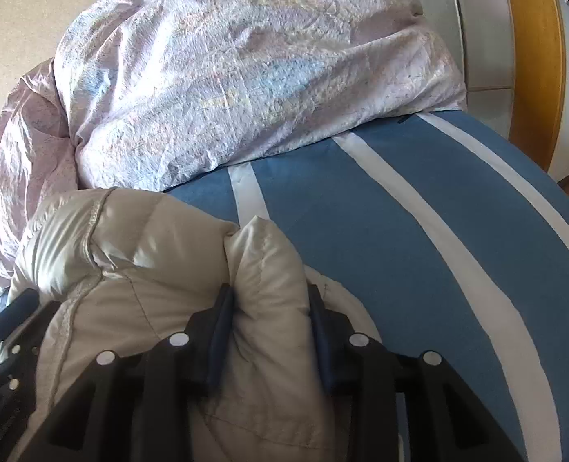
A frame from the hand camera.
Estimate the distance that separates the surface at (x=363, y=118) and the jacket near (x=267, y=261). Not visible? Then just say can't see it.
That's roughly 24.2 centimetres.
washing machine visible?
no
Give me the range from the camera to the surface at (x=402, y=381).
Around 6.3 centimetres.
